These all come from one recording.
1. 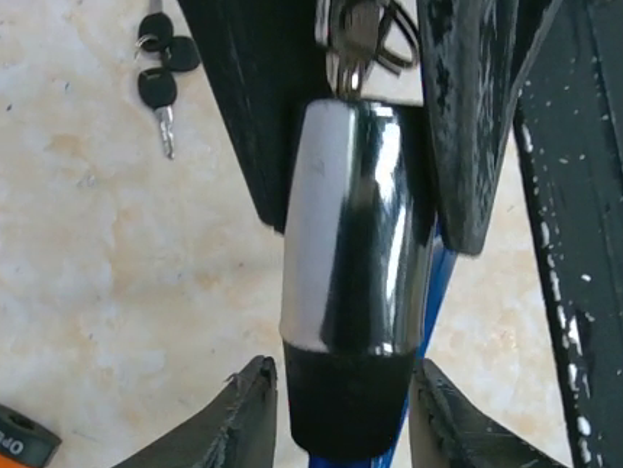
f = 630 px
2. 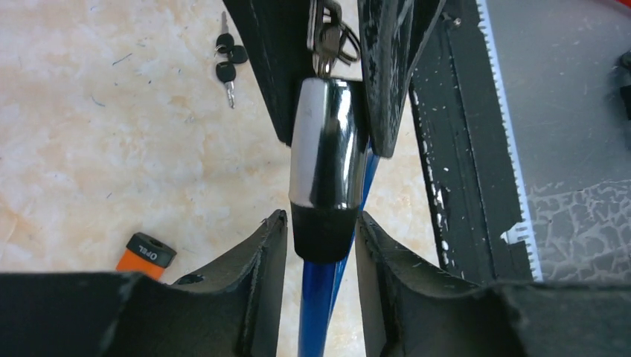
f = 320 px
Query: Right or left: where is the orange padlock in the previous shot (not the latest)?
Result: left
